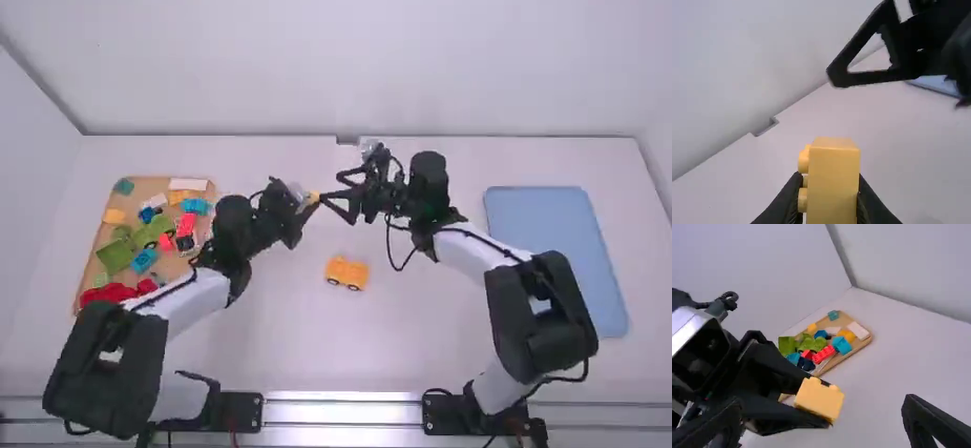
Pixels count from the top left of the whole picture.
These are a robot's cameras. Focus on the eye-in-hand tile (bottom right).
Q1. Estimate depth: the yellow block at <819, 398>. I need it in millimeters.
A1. Approx. 129mm.

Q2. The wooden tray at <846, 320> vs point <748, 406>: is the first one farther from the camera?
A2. Yes.

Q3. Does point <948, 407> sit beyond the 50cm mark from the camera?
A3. No.

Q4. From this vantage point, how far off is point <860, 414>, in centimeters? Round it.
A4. Approx. 35cm.

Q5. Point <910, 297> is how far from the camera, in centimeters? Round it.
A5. Approx. 56cm.

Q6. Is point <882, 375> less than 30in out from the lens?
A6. Yes.

